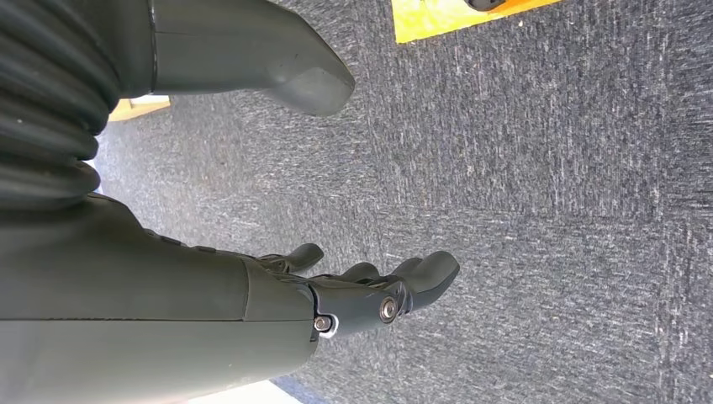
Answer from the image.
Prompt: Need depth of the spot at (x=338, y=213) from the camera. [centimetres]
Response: 82.2

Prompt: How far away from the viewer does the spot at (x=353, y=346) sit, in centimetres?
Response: 91.2

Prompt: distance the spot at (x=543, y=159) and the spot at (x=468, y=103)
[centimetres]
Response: 13.6

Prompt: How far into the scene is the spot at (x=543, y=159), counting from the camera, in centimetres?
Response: 50.3

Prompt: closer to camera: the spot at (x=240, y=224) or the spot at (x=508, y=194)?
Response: spot at (x=508, y=194)

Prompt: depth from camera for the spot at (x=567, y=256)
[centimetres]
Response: 51.7

